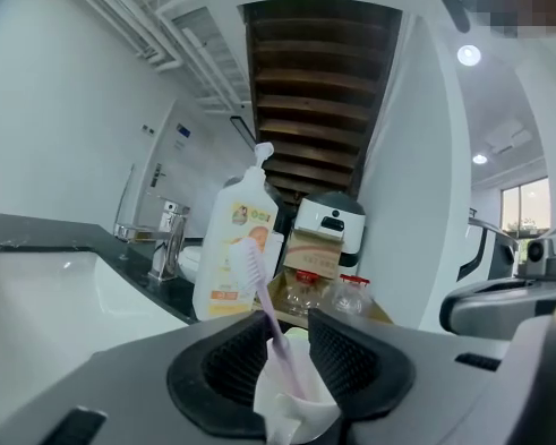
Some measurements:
the spot at (238, 151)-the spot at (321, 213) closer to camera:
spot at (321, 213)
the spot at (258, 139) depth estimate (metres):
2.00
depth at the spot at (211, 296) (metres):
0.24
depth reading for the spot at (138, 169) (metres):
1.77
est. distance the spot at (321, 213) to the spot at (293, 199) (metres):
1.31
